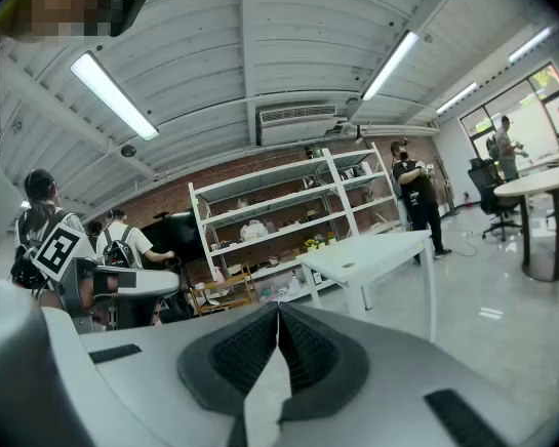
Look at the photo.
Which one's further back, point (x=232, y=303) or the table at (x=367, y=256)? Answer in a sentence. -> Between the table at (x=367, y=256) and point (x=232, y=303), the one that lies farther from the camera is point (x=232, y=303).
Report the depth value at point (x=382, y=288). Tell me briefly. -> Along the camera's viewing axis, point (x=382, y=288) is 157 centimeters out.
How far from the table at (x=367, y=256) is point (x=296, y=254)? Answer in a sentence. -> The distance from point (x=296, y=254) to the table at (x=367, y=256) is 163 centimeters.
farther from camera: point (x=296, y=254) or point (x=298, y=204)? Answer in a sentence. -> Of the two, point (x=296, y=254) and point (x=298, y=204), the farther is point (x=298, y=204).
Pick the farther one: point (x=375, y=226) or point (x=192, y=123). Answer in a sentence. -> As for point (x=375, y=226) and point (x=192, y=123), the farther away is point (x=375, y=226).
Does point (x=250, y=129) lie beyond 100 centimeters of the camera? (yes/no) -> yes
